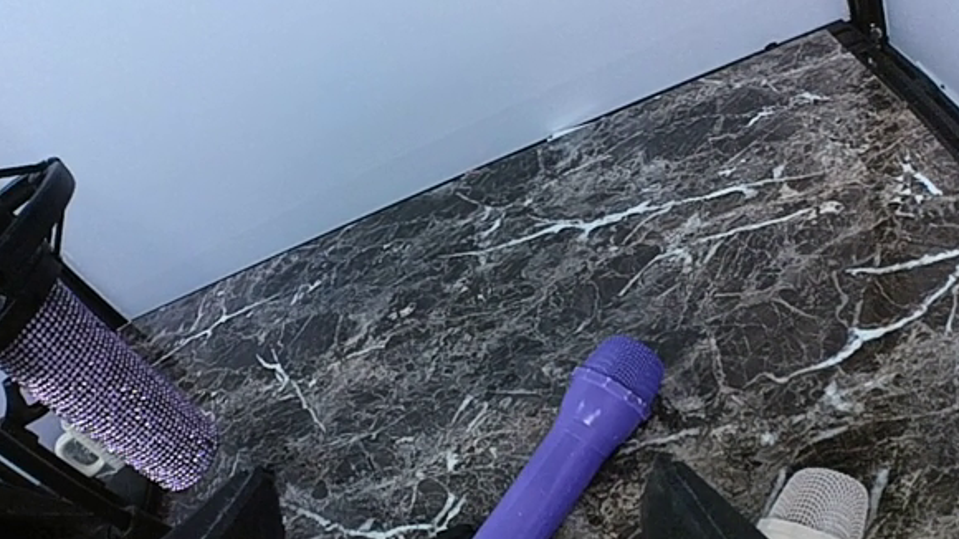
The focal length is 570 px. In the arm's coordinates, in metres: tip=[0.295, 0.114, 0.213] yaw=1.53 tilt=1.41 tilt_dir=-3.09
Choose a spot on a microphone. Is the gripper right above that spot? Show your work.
Microphone: at (815, 521)
Going straight down, the gripper lands: below the picture
Gap right in the picture ≈ 0.072 m
Gap up in the picture ≈ 0.021 m
Picture right, in the arm's axes = (cos(yaw), sin(yaw)) = (cos(1.53), sin(1.53)) = (0.041, 0.999)
Picture up, in the arm's axes = (-sin(yaw), cos(yaw)) = (-0.999, 0.041)
Move = gap right × picture right + gap up × picture up = 0.072 × (0.041, 0.999) + 0.021 × (-0.999, 0.041) = (-0.018, 0.073) m
Goal = tip + move = (0.295, 0.114) + (-0.018, 0.073) = (0.277, 0.187) m
Length of the move = √((-0.018)² + 0.073²) = 0.075 m
Lined up (within 0.02 m)? 0.075 ≥ 0.02, so no
